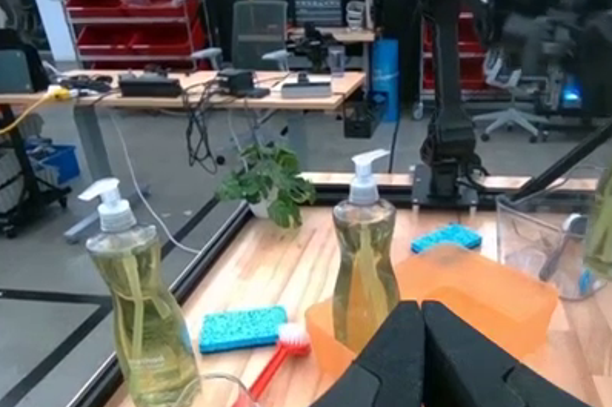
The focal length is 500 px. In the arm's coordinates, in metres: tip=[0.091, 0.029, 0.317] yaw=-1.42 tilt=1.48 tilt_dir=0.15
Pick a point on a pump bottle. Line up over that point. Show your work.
Pump bottle: at (153, 344)
Going straight down, the gripper lands: below the image
Offset right in the image ≈ -0.231 m
Offset up in the image ≈ 0.304 m
Image right, in the arm's axes = (cos(yaw), sin(yaw)) = (cos(-1.42), sin(-1.42)) = (0.150, -0.989)
Image up, in the arm's axes = (-sin(yaw), cos(yaw)) = (0.989, 0.150)
Move = offset right × image right + offset up × image up = -0.231 × (0.150, -0.989) + 0.304 × (0.989, 0.150) = (0.266, 0.274) m
Goal = tip + move = (0.091, 0.029) + (0.266, 0.274) = (0.357, 0.303) m
Length of the move = √(0.266² + 0.274²) = 0.382 m
Lined up to begin with (within 0.02 m)? 0.382 ≥ 0.02, so no
